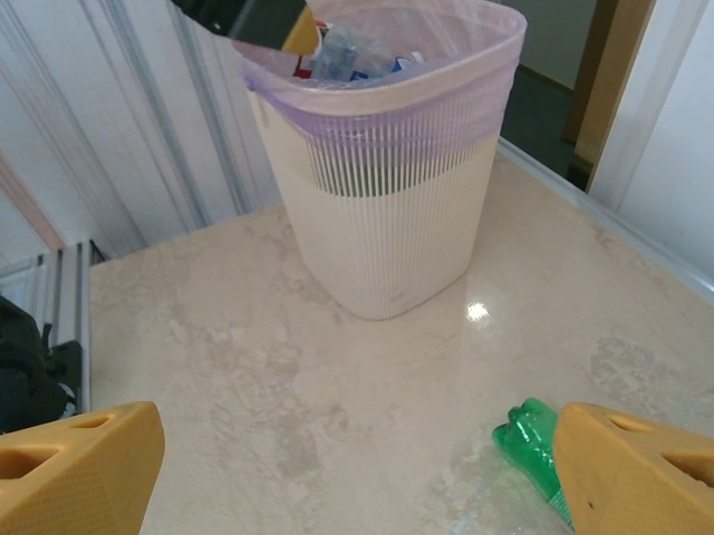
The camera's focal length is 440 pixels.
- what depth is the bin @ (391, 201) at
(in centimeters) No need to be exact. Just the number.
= 39
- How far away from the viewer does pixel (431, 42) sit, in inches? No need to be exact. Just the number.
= 20
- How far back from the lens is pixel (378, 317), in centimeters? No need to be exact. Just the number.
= 53
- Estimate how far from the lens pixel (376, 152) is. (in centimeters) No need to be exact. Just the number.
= 35
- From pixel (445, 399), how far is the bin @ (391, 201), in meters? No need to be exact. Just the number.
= 0.22
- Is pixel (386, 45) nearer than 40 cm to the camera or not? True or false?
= false
